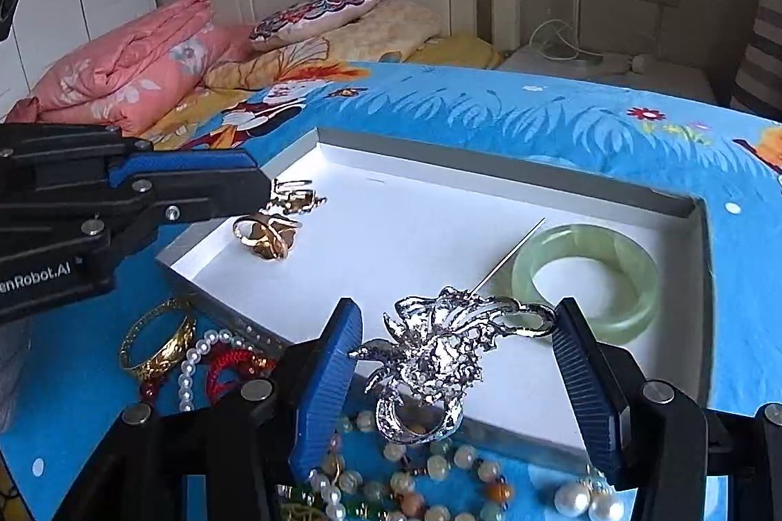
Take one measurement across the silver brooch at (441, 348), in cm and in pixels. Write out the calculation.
Physical size: about 3.1 cm
Opposite edges: (395, 303), (476, 382)
Apparent size = sqrt((476 - 395)^2 + (382 - 303)^2) = 113 px
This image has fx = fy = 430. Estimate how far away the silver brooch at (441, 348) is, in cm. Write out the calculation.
Distance = focal length * physical size / apparent size = 430 * 3.1 / 113 = 11.8 cm
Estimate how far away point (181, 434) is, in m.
0.063
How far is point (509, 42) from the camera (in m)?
1.124
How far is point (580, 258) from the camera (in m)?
0.236
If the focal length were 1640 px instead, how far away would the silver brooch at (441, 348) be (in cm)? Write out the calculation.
Distance = focal length * physical size / apparent size = 1640 * 3.1 / 113 = 45.0 cm
